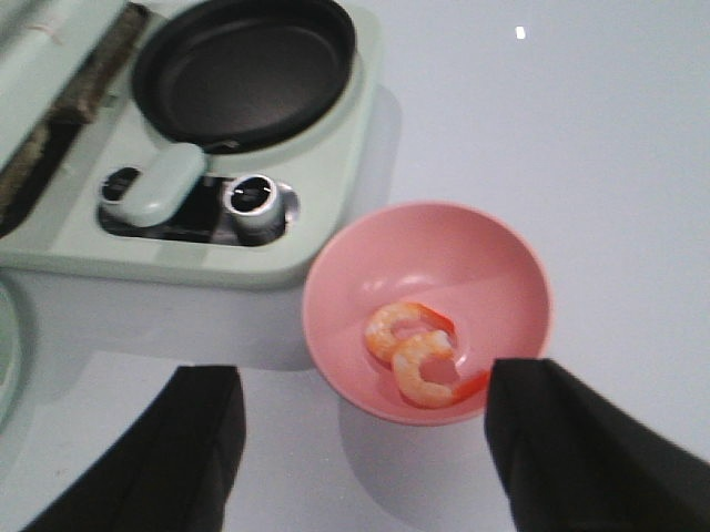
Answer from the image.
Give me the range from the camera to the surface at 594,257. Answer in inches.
Estimated at 14.2 in.
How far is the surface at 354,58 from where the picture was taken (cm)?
Roughly 40.8 cm.
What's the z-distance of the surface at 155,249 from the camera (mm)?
That's 335 mm.
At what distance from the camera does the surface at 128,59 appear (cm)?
About 44.1 cm.
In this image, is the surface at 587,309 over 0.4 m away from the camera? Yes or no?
No
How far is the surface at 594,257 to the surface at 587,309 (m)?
Close to 0.039 m.
